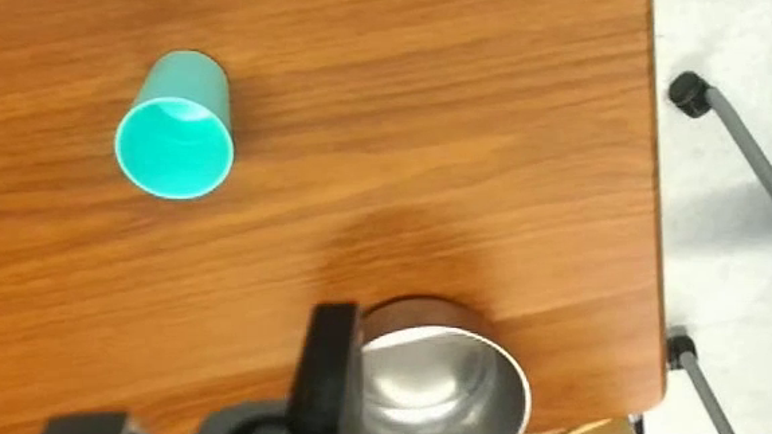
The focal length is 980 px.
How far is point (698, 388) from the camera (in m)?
1.373
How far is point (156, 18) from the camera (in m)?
0.459
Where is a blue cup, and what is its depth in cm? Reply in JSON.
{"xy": [172, 132], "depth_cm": 42.2}
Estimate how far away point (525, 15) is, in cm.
47.7
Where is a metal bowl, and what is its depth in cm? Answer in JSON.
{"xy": [441, 378], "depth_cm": 58.8}
